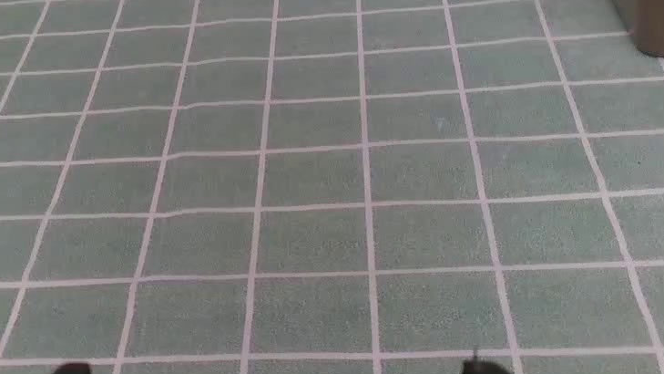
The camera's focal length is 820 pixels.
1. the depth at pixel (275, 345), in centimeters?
roughly 30.2 centimeters
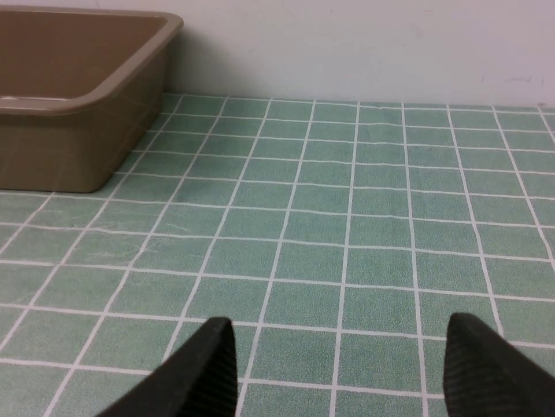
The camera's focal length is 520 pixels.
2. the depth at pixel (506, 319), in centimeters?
roughly 30.6 centimeters
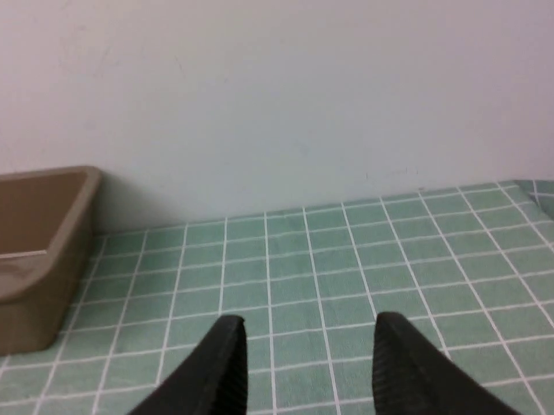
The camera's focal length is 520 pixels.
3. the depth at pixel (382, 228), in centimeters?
roughly 57.8 centimeters
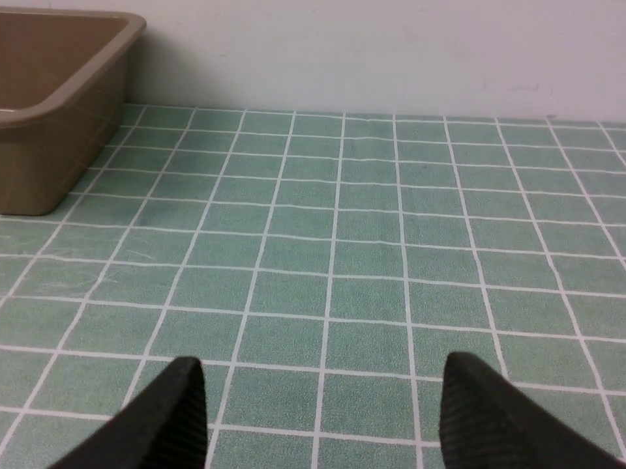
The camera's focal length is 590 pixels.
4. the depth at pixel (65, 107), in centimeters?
roughly 36.7 centimeters
